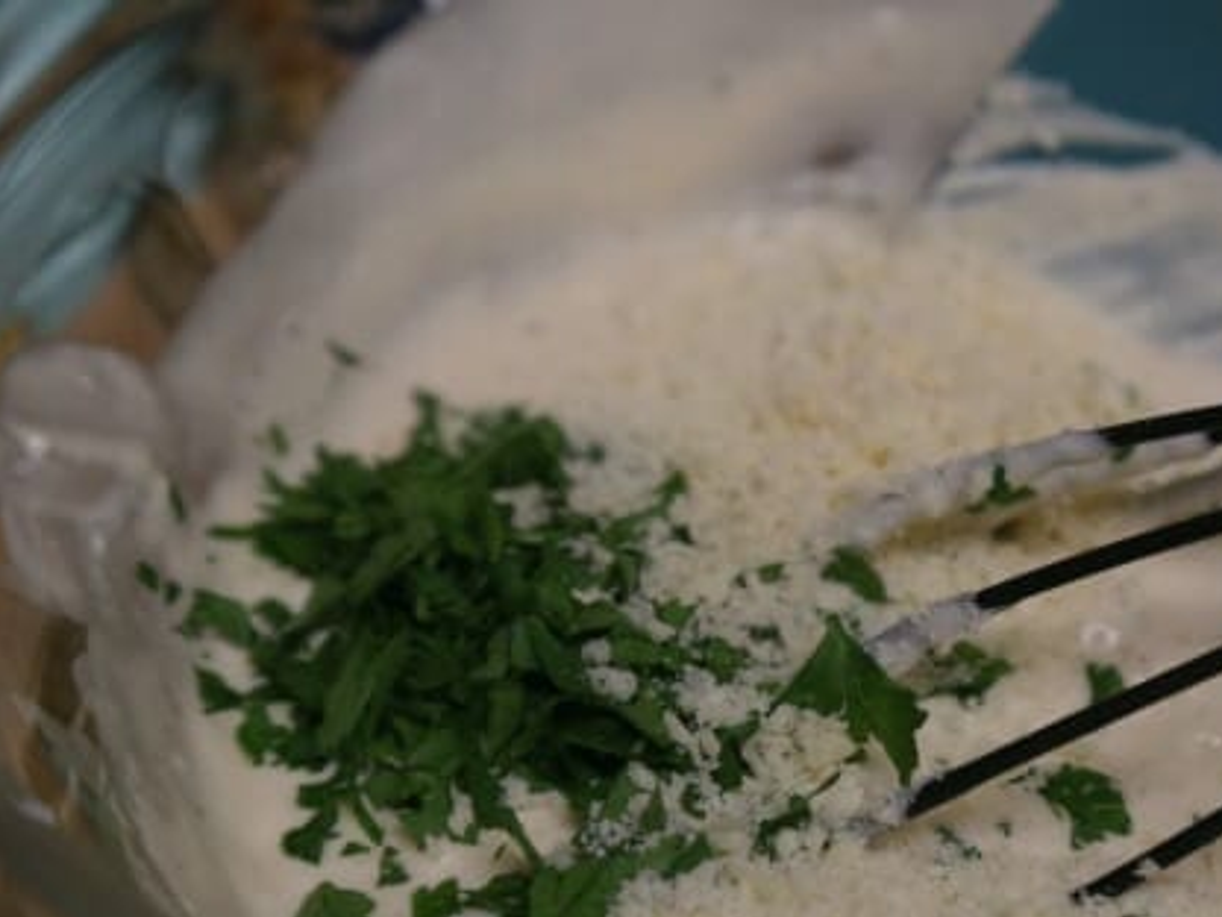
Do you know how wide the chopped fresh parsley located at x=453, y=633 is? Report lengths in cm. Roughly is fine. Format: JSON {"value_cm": 6}
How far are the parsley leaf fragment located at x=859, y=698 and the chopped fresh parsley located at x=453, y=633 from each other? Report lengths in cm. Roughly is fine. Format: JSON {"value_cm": 5}
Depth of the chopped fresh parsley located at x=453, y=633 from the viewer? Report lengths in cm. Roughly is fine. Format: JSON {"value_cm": 33}
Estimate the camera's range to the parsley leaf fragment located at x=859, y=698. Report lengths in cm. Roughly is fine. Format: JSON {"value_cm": 32}
